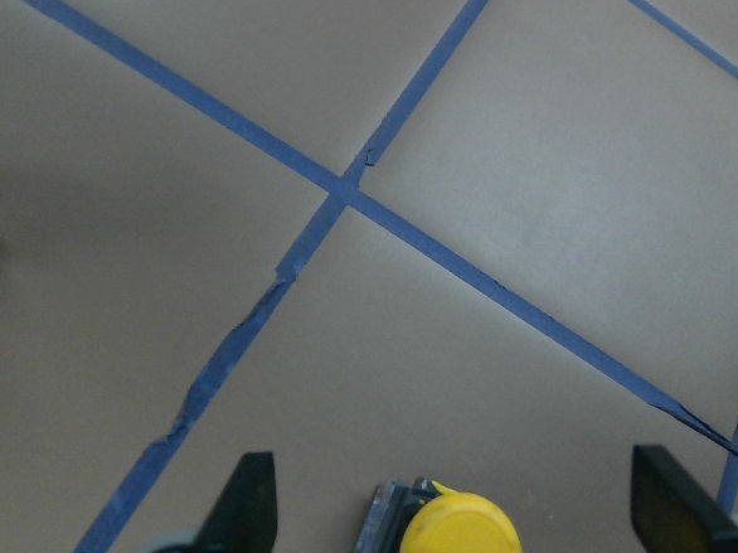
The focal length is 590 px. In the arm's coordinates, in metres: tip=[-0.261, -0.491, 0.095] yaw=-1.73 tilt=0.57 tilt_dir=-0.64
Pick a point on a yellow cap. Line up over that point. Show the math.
Yellow cap: pixel (460, 522)
Going straight down, the gripper lands at: (371, 476)
Gap right in the picture ≈ 0.022 m
Gap up in the picture ≈ -0.017 m
Picture right, in the arm's axes = (cos(yaw), sin(yaw)) = (cos(-1.73), sin(-1.73)) = (-0.159, -0.987)
Picture up, in the arm's axes = (-sin(yaw), cos(yaw)) = (0.987, -0.159)
Move = gap right × picture right + gap up × picture up = 0.022 × (-0.159, -0.987) + (-0.017) × (0.987, -0.159) = (-0.020, -0.019) m
Goal = tip + move = (-0.261, -0.491) + (-0.020, -0.019) = (-0.281, -0.510) m
Distance to move = √((-0.020)² + (-0.019)²) = 0.028 m
Lined up before the move (within 0.02 m)? 0.028 ≥ 0.02, so no
